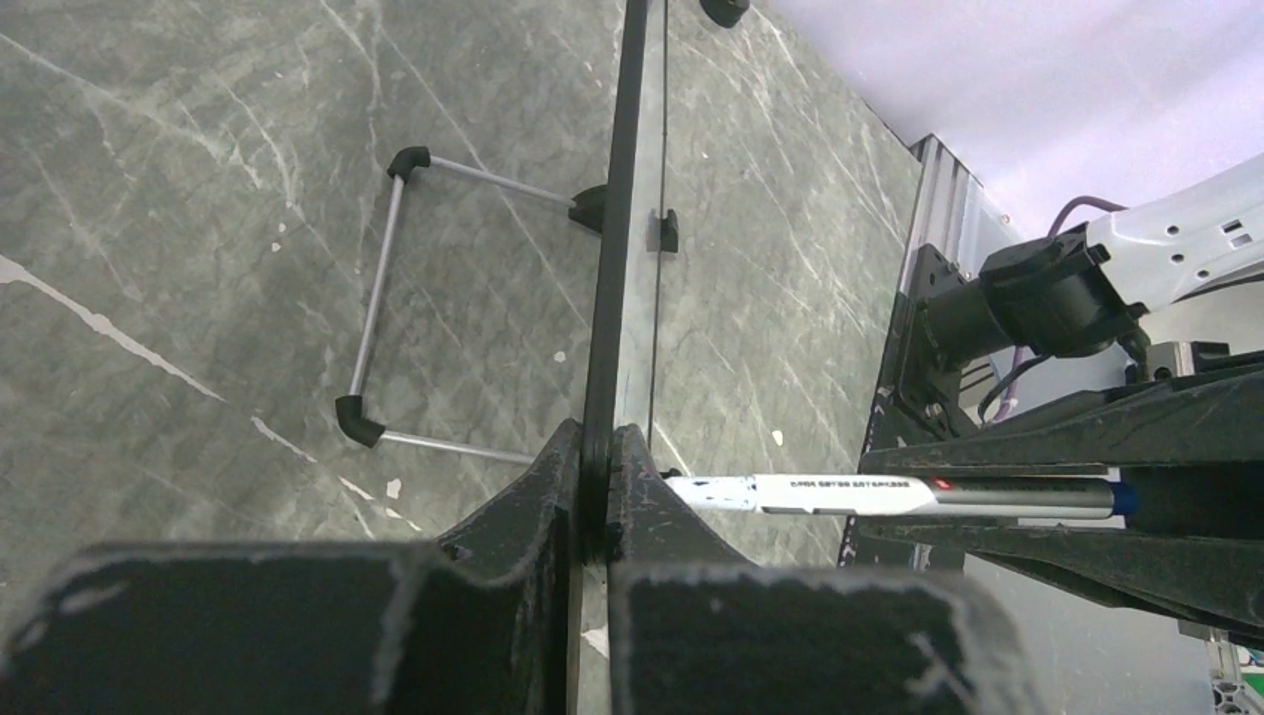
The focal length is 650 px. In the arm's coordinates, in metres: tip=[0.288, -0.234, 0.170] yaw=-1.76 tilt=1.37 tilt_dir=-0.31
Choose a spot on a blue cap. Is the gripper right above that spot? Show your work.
Blue cap: pixel (1126, 498)
Spot straight below the gripper: (417, 543)
Gap right in the picture ≈ 0.120 m
Gap up in the picture ≈ -0.010 m (as if seen from straight overhead; perspective puts the point's pixel above the landing spot)
Picture right, in the arm's axes = (cos(yaw), sin(yaw)) = (cos(-1.76), sin(-1.76)) = (-0.188, -0.982)
Picture up, in the arm's axes = (-sin(yaw), cos(yaw)) = (0.982, -0.188)
Move = gap right * picture right + gap up * picture up = 0.120 * (-0.188, -0.982) + (-0.010) * (0.982, -0.188) = (-0.032, -0.116) m
New position = tip + move = (0.288, -0.234) + (-0.032, -0.116) = (0.256, -0.350) m
Distance to move = sqrt((-0.032)^2 + (-0.116)^2) = 0.120 m
Lined up (within 0.02 m)? 0.120 >= 0.02, so no
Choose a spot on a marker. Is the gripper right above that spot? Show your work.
Marker: pixel (848, 495)
Spot straight below the gripper: (417, 543)
Gap right in the picture ≈ 0.061 m
Gap up in the picture ≈ -0.010 m (as if seen from straight overhead; perspective puts the point's pixel above the landing spot)
Picture right, in the arm's axes = (cos(yaw), sin(yaw)) = (cos(-1.76), sin(-1.76)) = (-0.188, -0.982)
Picture up, in the arm's axes = (-sin(yaw), cos(yaw)) = (0.982, -0.188)
Move = gap right * picture right + gap up * picture up = 0.061 * (-0.188, -0.982) + (-0.010) * (0.982, -0.188) = (-0.021, -0.058) m
New position = tip + move = (0.288, -0.234) + (-0.021, -0.058) = (0.267, -0.292) m
Distance to move = sqrt((-0.021)^2 + (-0.058)^2) = 0.062 m
Lined up (within 0.02 m)? 0.062 >= 0.02, so no
